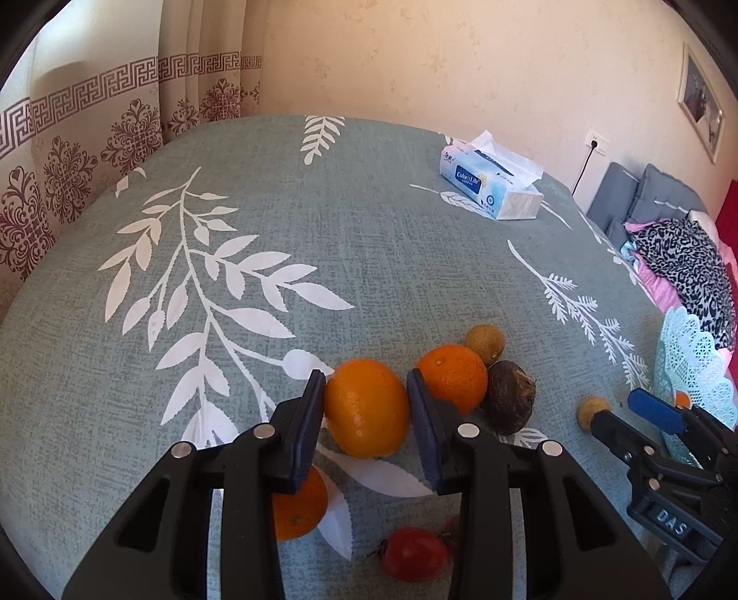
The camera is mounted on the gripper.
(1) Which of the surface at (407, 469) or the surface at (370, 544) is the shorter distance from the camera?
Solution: The surface at (370, 544) is closer to the camera.
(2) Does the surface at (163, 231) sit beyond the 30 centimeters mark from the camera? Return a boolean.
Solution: False
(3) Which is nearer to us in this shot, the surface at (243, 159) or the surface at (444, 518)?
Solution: The surface at (444, 518) is nearer the lens.
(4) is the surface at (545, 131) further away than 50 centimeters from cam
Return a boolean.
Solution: True
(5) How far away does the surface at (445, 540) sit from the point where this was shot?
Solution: 8.7 centimeters or so.
